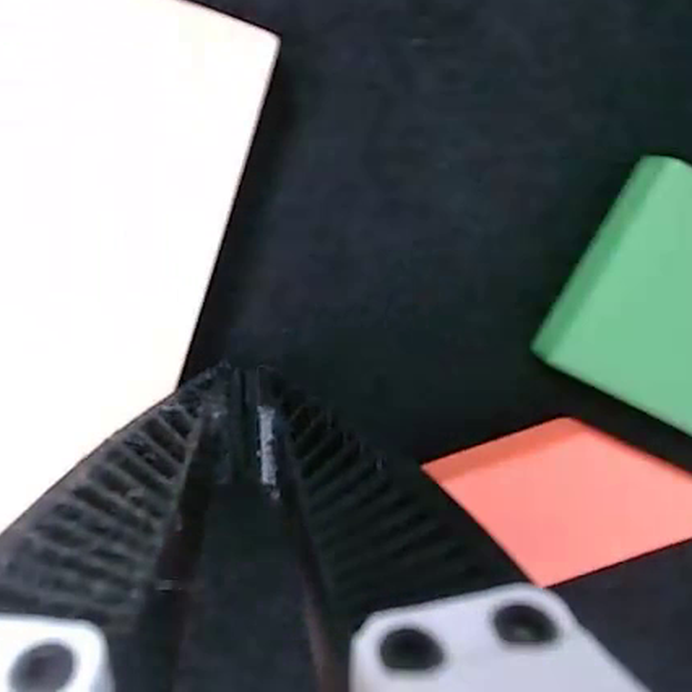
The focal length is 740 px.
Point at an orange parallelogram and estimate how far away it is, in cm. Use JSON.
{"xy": [585, 494], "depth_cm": 12.2}
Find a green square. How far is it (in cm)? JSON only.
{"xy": [684, 302], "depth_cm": 11.4}
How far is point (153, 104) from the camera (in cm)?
11.0
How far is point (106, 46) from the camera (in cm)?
10.8
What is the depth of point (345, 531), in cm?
9.2
